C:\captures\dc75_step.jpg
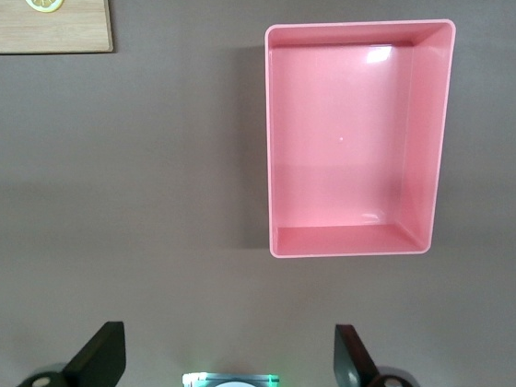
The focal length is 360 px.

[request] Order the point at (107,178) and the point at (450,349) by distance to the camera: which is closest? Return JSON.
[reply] {"value": "point at (107,178)"}
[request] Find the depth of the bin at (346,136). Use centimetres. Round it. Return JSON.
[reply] {"value_cm": 59}
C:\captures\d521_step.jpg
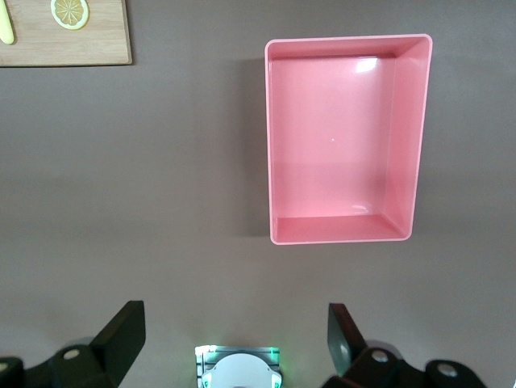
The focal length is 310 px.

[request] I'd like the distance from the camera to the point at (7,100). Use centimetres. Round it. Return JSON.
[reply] {"value_cm": 56}
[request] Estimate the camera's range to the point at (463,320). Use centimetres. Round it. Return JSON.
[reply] {"value_cm": 70}
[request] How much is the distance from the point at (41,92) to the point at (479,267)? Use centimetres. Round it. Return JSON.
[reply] {"value_cm": 93}
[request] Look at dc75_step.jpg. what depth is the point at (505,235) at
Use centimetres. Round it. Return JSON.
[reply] {"value_cm": 63}
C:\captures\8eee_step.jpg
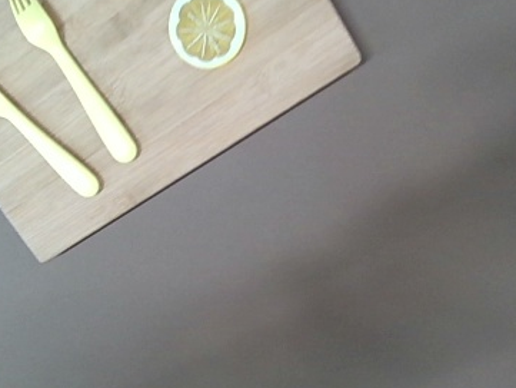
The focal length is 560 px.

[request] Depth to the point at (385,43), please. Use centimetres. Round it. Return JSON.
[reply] {"value_cm": 41}
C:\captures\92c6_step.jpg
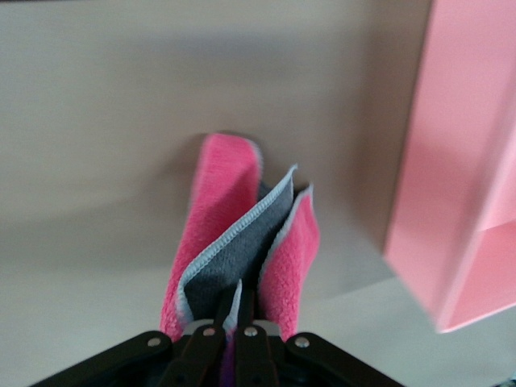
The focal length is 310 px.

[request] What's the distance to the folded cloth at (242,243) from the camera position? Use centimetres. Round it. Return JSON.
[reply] {"value_cm": 17}
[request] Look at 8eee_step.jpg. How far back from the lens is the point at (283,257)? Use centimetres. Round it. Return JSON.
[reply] {"value_cm": 47}
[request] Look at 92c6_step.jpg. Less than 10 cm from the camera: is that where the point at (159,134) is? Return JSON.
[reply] {"value": false}
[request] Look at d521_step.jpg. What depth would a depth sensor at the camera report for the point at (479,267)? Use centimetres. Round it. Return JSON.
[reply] {"value_cm": 66}
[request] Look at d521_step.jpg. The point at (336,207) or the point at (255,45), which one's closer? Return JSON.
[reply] {"value": "point at (255,45)"}
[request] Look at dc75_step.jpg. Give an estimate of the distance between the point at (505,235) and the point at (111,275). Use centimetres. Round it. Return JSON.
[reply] {"value_cm": 72}
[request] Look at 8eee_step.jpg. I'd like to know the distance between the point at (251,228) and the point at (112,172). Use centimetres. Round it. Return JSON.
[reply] {"value_cm": 13}
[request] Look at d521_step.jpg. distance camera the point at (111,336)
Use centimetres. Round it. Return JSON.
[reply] {"value_cm": 12}
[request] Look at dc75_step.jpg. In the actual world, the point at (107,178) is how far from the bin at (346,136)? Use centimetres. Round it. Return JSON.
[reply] {"value_cm": 41}
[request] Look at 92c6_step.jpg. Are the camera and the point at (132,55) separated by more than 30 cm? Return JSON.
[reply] {"value": false}
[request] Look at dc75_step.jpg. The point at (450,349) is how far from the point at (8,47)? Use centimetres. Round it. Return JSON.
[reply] {"value_cm": 94}
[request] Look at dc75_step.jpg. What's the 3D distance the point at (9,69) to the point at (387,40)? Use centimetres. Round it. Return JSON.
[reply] {"value_cm": 59}
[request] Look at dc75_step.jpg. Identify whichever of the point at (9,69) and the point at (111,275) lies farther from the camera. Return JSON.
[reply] {"value": "point at (111,275)"}
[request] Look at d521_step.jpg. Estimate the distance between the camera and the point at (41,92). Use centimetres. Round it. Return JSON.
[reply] {"value_cm": 56}
